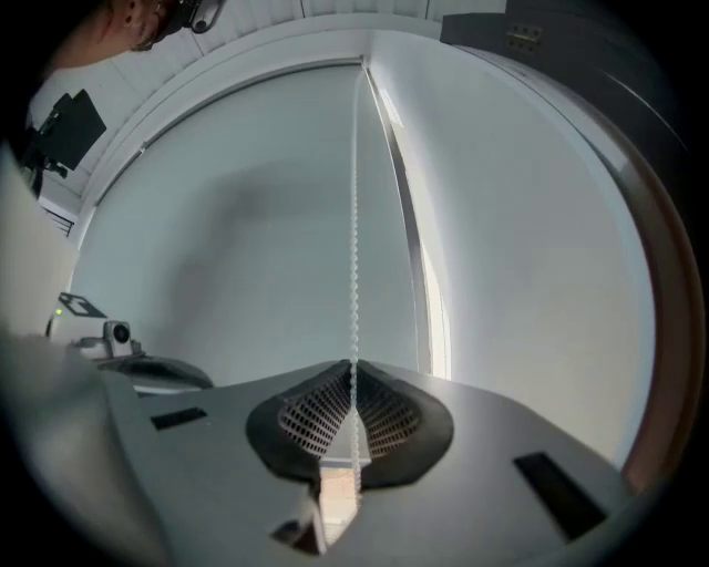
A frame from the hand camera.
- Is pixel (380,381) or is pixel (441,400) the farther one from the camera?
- pixel (380,381)
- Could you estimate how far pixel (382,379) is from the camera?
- around 80 mm
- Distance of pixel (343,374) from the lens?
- around 92 mm
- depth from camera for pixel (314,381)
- around 78 mm
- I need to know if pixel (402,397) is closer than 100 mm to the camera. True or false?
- true
